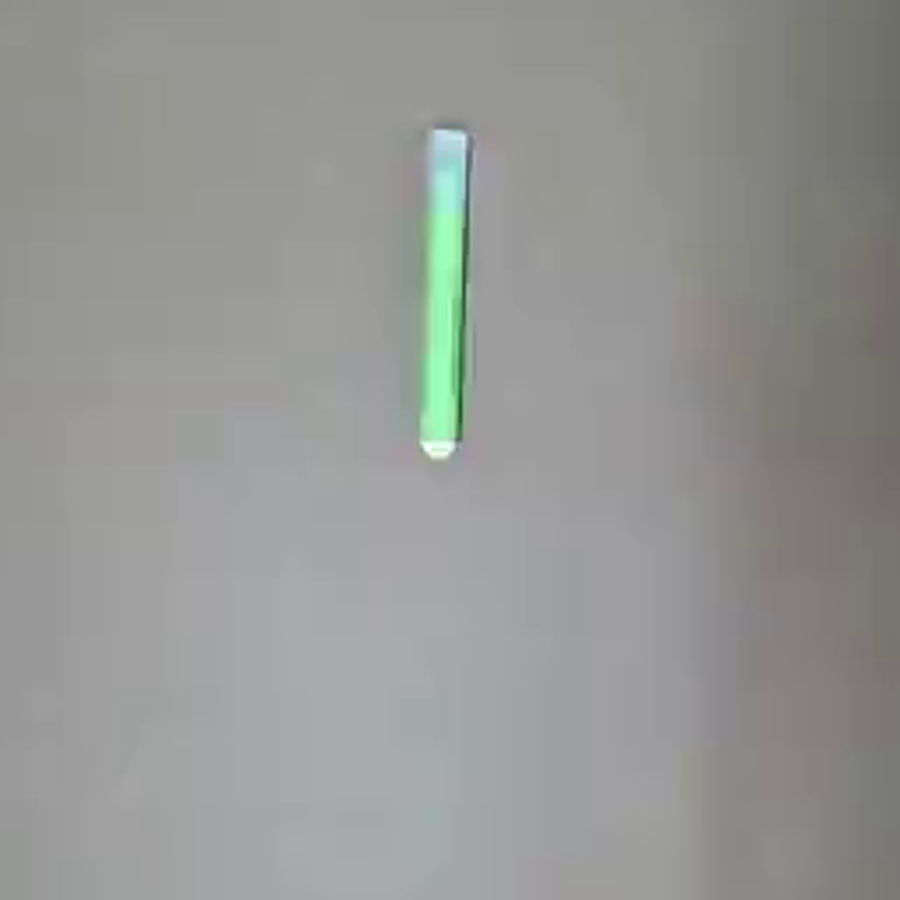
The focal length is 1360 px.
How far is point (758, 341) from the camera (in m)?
0.572
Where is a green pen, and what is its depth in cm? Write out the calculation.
Pixel: (446, 141)
Endpoints: (440, 460), (449, 131)
Apparent size = √((449 - 440)² + (460 - 131)²) = 329 px
Real size ≈ 13.6 cm
Depth = focal length · real size / apparent size = 1360 · 13.6 / 329 = 56.2 cm
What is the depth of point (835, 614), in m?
0.591
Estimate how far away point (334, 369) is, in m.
0.580
